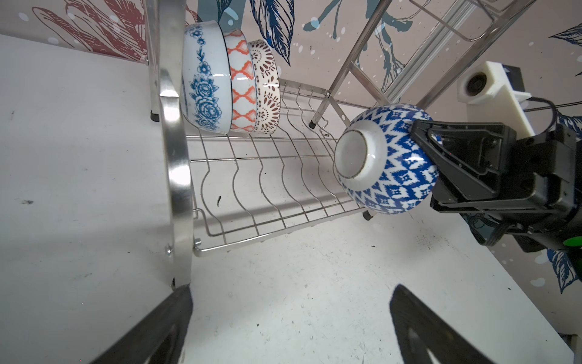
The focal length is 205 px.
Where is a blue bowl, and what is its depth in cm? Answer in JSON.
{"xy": [393, 182], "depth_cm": 18.8}
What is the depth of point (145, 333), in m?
0.067
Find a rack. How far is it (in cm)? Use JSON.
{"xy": [176, 163], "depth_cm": 11.2}
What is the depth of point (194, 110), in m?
0.215
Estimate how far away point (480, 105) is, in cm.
21.5
